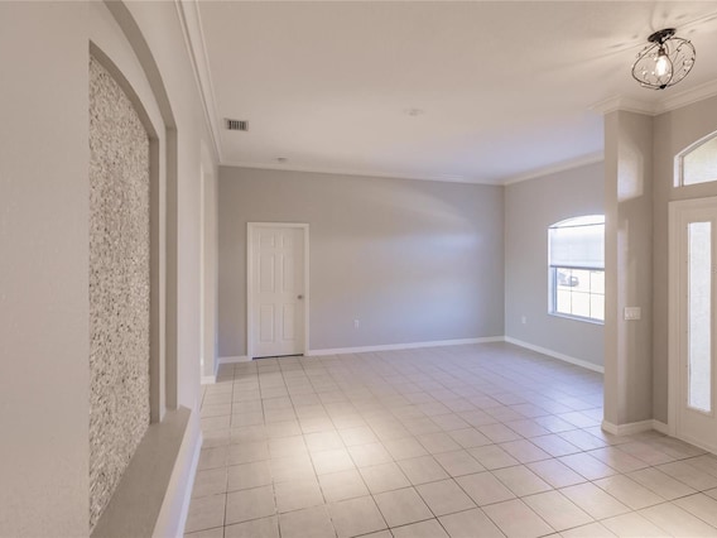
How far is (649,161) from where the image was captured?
3.31m

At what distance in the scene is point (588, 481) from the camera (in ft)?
8.37

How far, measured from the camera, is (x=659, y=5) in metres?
2.08

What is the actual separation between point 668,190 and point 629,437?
2.10 m

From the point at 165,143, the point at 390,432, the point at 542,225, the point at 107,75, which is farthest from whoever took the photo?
the point at 542,225

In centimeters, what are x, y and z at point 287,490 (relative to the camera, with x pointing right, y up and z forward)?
(-46, -141, 241)

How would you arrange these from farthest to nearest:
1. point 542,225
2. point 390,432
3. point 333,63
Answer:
point 542,225, point 390,432, point 333,63

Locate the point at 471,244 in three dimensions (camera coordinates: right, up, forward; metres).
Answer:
(1.95, 0.42, 6.59)

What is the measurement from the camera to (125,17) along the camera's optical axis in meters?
1.14

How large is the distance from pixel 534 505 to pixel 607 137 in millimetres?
2994

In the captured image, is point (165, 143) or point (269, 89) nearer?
point (165, 143)

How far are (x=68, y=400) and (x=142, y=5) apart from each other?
1.27 meters

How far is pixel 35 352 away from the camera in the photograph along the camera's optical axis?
2.03 ft

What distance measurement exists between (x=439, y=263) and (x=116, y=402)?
559 cm

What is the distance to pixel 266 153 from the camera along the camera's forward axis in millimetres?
4918

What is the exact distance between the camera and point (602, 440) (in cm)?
315

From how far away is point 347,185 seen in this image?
587 cm

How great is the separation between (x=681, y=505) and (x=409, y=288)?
4212mm

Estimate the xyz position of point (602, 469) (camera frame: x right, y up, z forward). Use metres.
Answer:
(1.73, -1.42, 2.71)

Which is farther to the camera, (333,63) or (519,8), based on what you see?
(333,63)

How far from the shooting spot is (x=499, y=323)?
22.3ft

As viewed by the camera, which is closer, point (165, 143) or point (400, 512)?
point (165, 143)

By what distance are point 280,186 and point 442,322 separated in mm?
3437
